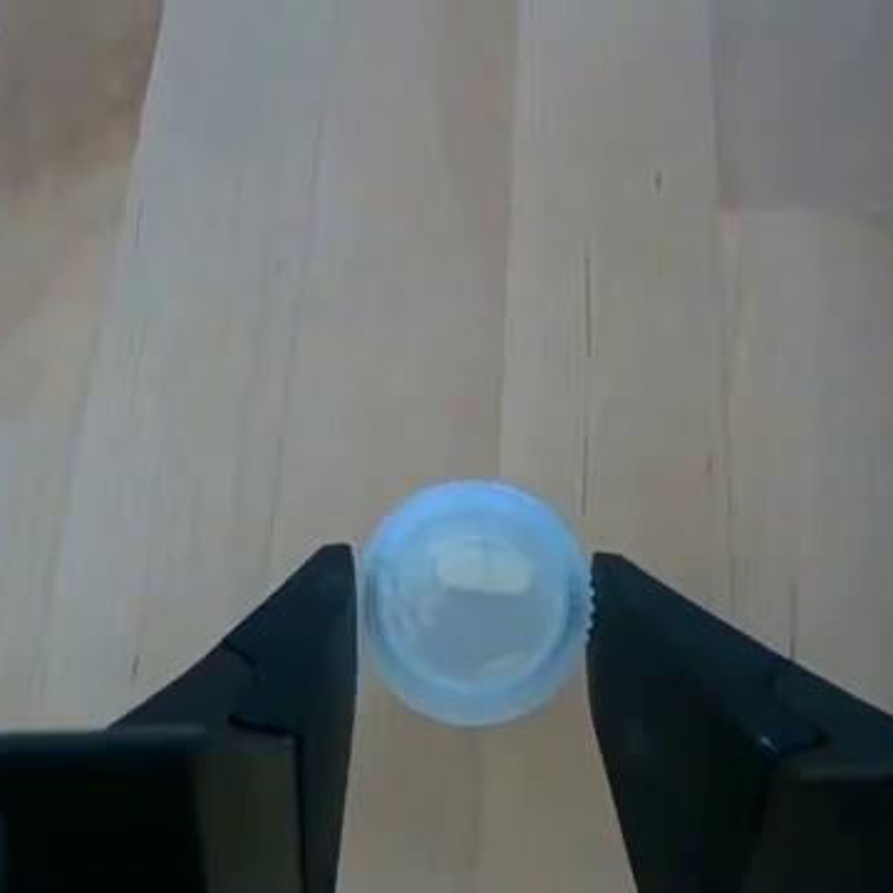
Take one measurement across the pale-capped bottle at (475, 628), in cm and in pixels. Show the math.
Physical size: about 3.1 cm
Edges: (475, 482), (475, 725)
Apparent size = 725 - 482 = 243 px
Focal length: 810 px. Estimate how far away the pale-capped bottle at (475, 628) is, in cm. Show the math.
Depth = focal length * physical size / apparent size = 810 * 3.1 / 243 = 10.3 cm
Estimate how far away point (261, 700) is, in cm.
6.5
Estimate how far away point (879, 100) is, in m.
0.18
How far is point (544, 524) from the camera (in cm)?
10.5
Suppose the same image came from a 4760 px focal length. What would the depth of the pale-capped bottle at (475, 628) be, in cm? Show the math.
Depth = focal length * physical size / apparent size = 4760 * 3.1 / 243 = 60.7 cm
